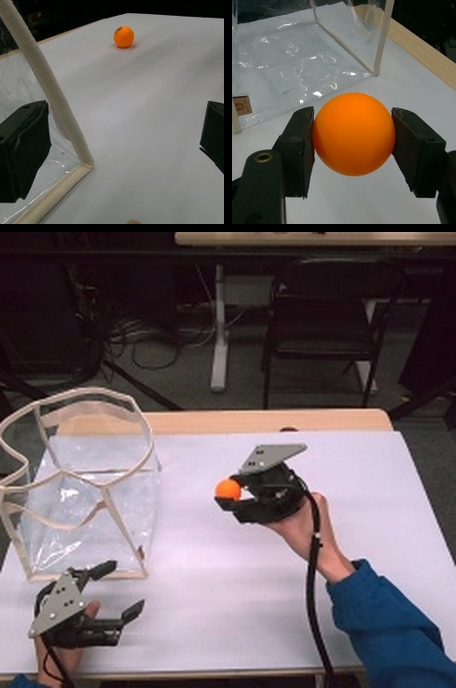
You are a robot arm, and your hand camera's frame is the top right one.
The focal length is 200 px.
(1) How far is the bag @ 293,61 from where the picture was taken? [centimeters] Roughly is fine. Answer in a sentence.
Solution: The range from the camera to the bag @ 293,61 is 37 centimeters.
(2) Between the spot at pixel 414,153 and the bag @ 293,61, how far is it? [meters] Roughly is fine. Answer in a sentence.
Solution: A string stretched from the bag @ 293,61 to the spot at pixel 414,153 would measure 0.33 meters.
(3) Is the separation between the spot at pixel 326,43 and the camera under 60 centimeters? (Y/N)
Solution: Y
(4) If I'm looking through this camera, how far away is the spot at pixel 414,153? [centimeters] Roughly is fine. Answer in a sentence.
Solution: Measured from the camera, the spot at pixel 414,153 is 7 centimeters away.
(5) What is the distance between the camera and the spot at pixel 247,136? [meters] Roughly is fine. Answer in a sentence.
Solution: The spot at pixel 247,136 appears at a camera distance of 0.27 meters.
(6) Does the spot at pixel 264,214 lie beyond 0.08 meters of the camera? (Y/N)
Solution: N
